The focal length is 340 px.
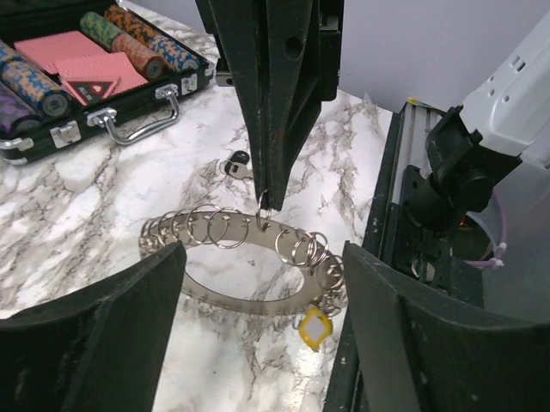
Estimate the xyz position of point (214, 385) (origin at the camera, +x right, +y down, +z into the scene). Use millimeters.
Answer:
(-51, 143, 271)

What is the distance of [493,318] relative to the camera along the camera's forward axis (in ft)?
0.234

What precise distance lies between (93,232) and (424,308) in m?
0.330

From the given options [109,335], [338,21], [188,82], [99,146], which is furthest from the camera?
[188,82]

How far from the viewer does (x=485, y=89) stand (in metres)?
0.322

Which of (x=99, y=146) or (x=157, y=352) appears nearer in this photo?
(x=157, y=352)

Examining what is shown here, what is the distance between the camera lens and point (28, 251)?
301mm

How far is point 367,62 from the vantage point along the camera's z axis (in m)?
0.627

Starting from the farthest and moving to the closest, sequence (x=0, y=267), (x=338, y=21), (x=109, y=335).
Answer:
(x=0, y=267), (x=338, y=21), (x=109, y=335)

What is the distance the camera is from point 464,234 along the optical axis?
46.1 centimetres

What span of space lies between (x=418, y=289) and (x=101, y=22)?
22.54 inches

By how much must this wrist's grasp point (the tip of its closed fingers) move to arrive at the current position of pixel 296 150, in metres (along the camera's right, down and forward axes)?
(0.017, -0.053, 0.046)

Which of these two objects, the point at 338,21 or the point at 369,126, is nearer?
the point at 338,21

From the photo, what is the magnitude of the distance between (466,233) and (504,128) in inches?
7.67

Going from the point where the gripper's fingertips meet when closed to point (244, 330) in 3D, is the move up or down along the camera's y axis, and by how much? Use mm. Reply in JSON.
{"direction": "down", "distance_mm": 91}

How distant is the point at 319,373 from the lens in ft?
0.975

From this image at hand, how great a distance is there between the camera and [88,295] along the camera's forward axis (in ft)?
0.287

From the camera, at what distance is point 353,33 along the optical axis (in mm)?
601

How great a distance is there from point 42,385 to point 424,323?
0.078 m

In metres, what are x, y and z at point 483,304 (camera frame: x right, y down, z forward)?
(0.239, 0.109, 0.386)

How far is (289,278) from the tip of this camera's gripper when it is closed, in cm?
20.7

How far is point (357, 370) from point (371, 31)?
548 millimetres

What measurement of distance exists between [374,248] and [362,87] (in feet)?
1.278

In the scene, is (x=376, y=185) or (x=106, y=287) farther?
(x=376, y=185)

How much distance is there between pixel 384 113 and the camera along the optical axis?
0.609m

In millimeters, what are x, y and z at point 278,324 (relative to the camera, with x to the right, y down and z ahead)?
(1, 108, 315)

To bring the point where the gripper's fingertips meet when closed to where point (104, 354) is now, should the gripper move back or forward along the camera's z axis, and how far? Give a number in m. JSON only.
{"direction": "back", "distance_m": 0.065}
